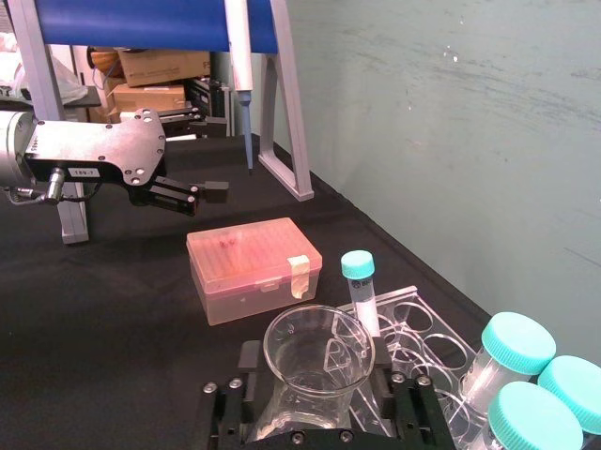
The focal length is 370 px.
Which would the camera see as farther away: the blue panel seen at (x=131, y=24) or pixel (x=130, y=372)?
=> The blue panel seen at (x=131, y=24)
